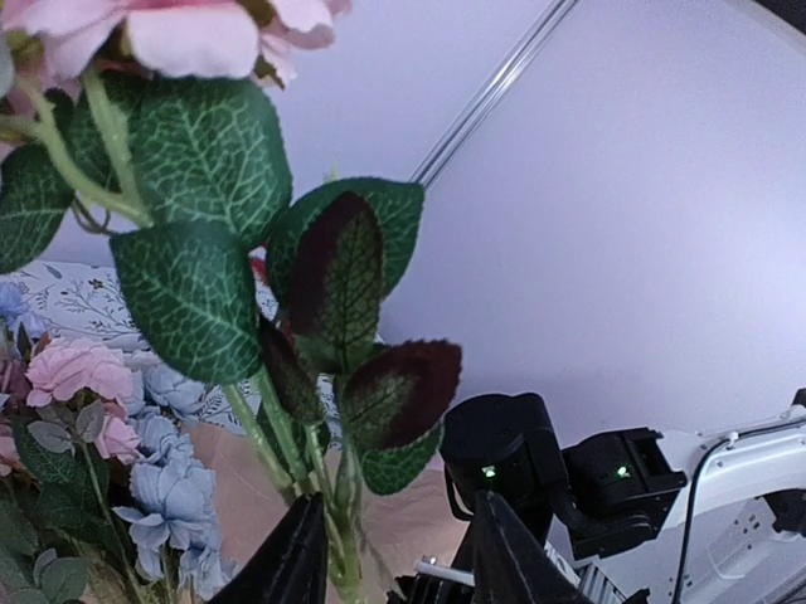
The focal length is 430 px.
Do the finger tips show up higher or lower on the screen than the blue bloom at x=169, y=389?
lower
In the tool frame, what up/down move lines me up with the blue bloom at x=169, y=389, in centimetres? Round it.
down by 10 cm
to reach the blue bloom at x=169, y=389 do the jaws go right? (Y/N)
N
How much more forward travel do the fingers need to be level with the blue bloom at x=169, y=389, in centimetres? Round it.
17 cm
